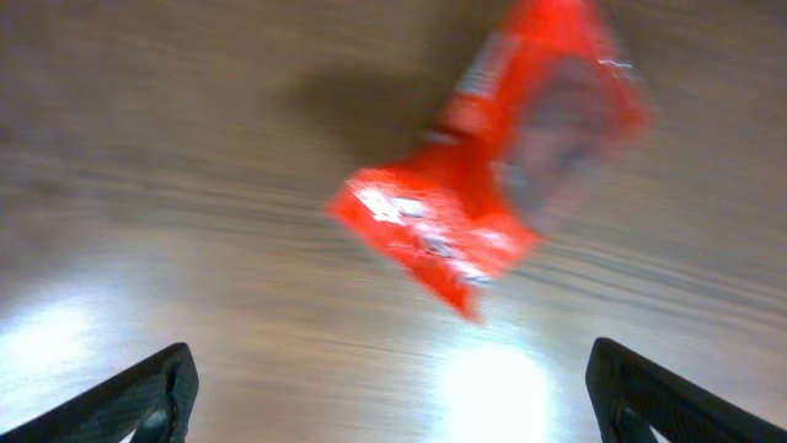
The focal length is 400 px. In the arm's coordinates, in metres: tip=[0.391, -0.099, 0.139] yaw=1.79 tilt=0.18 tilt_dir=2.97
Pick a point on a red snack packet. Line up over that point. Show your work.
Red snack packet: at (455, 208)
Spot straight below the gripper: (378, 231)
Offset right in the picture ≈ 0.036 m
Offset up in the picture ≈ 0.014 m
Picture right, in the arm's axes = (cos(yaw), sin(yaw)) = (cos(1.79), sin(1.79)) = (-0.217, 0.976)
Picture up, in the arm's axes = (-sin(yaw), cos(yaw)) = (-0.976, -0.217)
Move = offset right · picture right + offset up · picture up = 0.036 · (-0.217, 0.976) + 0.014 · (-0.976, -0.217) = (-0.021, 0.032) m
New position = tip + move = (0.391, -0.099) + (-0.021, 0.032) = (0.370, -0.067) m
Distance to move = √((-0.021)² + 0.032²) = 0.038 m
Lined up to begin with (within 0.02 m)? 0.038 ≥ 0.02, so no
